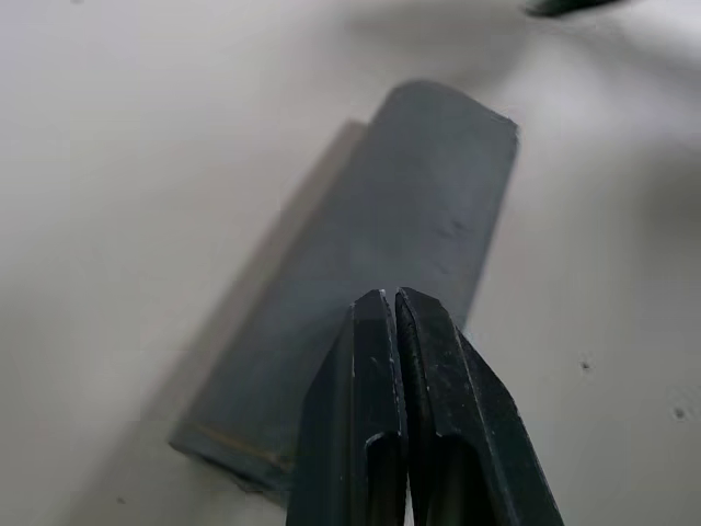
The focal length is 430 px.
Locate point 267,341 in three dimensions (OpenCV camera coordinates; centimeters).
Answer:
(-1.9, 1.8, 10.0)

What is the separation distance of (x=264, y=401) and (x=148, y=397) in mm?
45

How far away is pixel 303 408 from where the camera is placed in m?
0.062

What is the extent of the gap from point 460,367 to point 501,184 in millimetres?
94

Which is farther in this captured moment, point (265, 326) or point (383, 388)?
point (265, 326)

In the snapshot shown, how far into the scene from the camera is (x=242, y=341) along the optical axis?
0.100 metres

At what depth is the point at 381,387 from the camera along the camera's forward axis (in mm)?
63

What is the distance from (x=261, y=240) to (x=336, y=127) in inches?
2.71

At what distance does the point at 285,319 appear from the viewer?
0.104 m

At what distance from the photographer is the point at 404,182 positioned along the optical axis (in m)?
0.133

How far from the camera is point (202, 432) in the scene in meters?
0.091

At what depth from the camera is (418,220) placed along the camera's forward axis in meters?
0.126

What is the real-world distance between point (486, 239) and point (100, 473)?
123 millimetres

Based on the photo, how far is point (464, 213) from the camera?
132 millimetres

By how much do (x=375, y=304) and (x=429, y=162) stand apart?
0.073 m

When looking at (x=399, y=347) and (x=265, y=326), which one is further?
(x=265, y=326)

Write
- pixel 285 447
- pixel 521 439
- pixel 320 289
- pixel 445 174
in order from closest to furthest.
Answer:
pixel 521 439 < pixel 285 447 < pixel 320 289 < pixel 445 174

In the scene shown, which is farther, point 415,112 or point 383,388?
point 415,112

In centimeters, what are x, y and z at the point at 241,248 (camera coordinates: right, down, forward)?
(-3.8, -0.6, 14.9)

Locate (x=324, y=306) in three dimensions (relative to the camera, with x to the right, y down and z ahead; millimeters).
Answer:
(-7, 10, 107)

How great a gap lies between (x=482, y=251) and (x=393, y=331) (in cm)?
6.3

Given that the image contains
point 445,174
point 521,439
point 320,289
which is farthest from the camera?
point 445,174

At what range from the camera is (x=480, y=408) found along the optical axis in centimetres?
6.2
